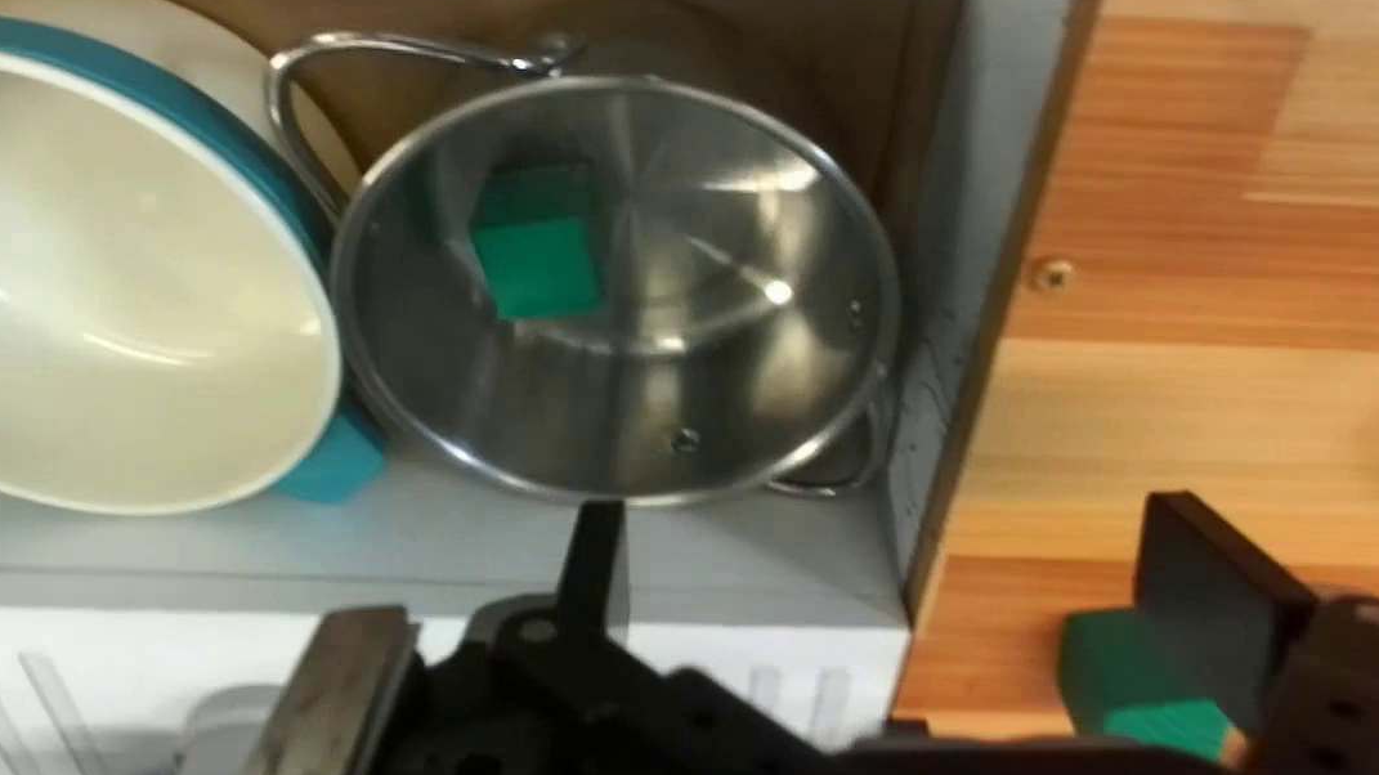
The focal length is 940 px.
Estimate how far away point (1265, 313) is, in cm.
18.2
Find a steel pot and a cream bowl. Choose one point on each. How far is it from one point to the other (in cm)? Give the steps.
Steel pot: pixel (746, 390), depth ≈ 26.4 cm
Cream bowl: pixel (103, 289), depth ≈ 25.7 cm
Gap across the image ≈ 17.7 cm
Depth gap = 26.4 - 25.7 = 0.7 cm
Total distance = √(gap across the image² + depth gap²) = √(17.7² + 0.7²) = 17.7 cm
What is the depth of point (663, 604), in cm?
23.9
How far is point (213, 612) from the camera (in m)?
0.227
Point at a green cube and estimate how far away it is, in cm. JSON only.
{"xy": [540, 249], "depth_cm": 23.8}
